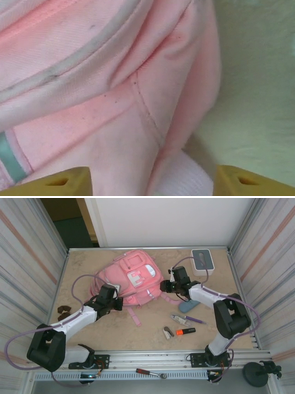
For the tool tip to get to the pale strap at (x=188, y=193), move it 1.9 cm to the right, 6.1 cm down and 4.9 cm forward.
